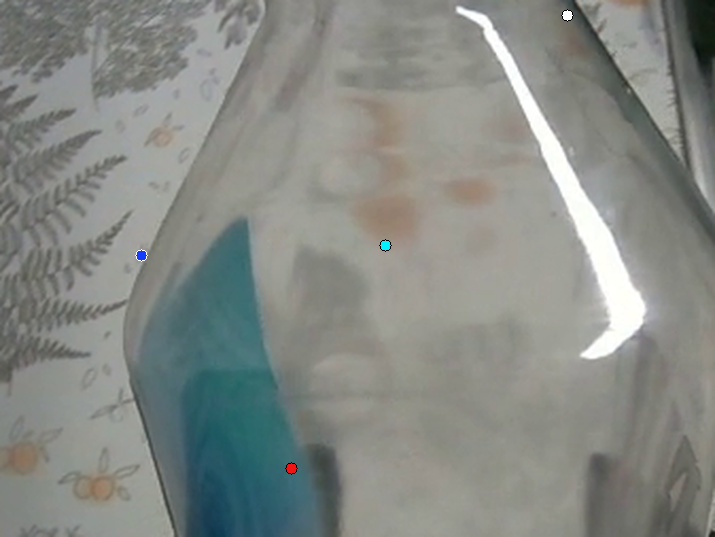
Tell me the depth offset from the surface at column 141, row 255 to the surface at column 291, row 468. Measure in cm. approximately -32.0cm
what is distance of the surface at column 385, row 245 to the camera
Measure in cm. approximately 6.4cm
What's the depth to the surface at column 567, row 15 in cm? approximately 6.5cm
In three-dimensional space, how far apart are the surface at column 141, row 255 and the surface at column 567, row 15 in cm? approximately 34.0cm
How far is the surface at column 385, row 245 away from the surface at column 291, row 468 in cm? approximately 1.9cm
